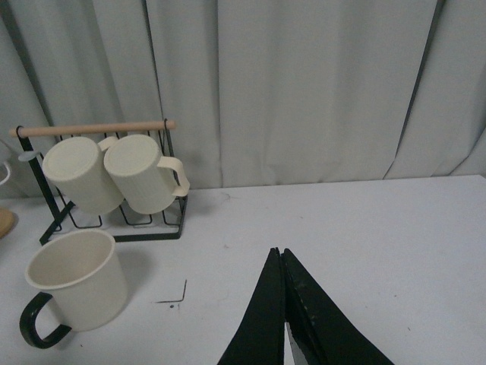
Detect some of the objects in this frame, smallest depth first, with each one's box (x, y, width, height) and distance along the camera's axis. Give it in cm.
1. cream mug: [43, 137, 81, 77], 39.1 cm
2. cream mug: [20, 230, 108, 118], 39.7 cm
3. cream mug: [104, 135, 86, 79], 40.7 cm
4. grey curtain: [0, 0, 486, 188], 48.8 cm
5. round wooden object: [0, 208, 14, 31], 54.4 cm
6. black metal mug rack: [14, 119, 174, 126], 55.9 cm

